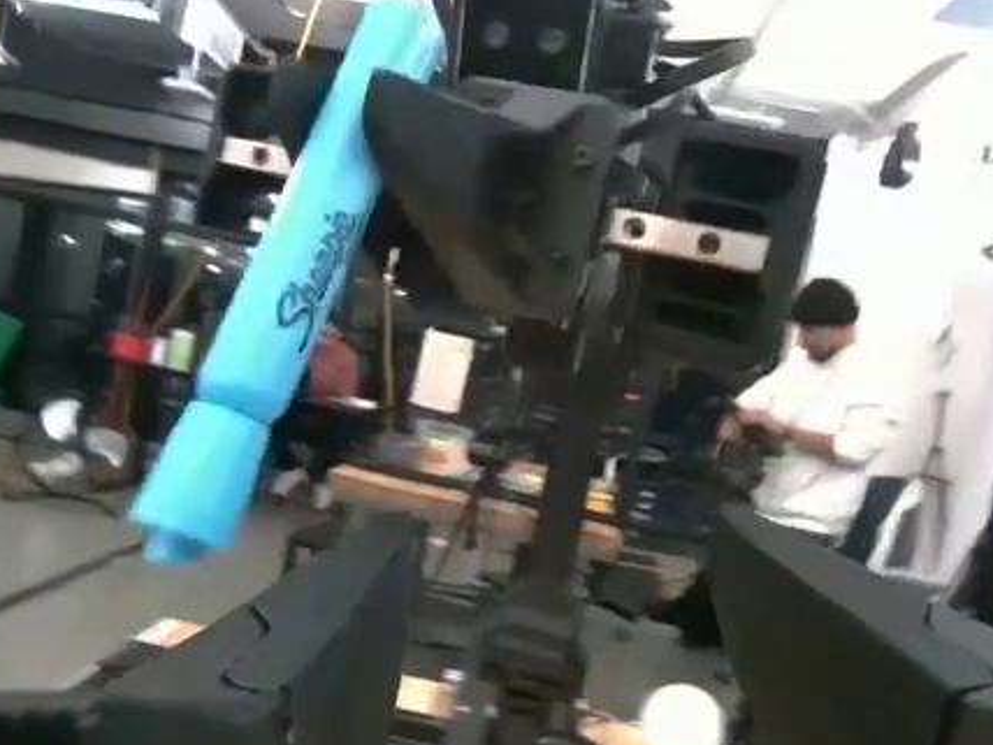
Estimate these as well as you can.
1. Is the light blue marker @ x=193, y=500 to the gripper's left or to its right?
left
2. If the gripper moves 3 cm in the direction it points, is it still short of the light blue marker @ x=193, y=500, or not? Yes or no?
No.
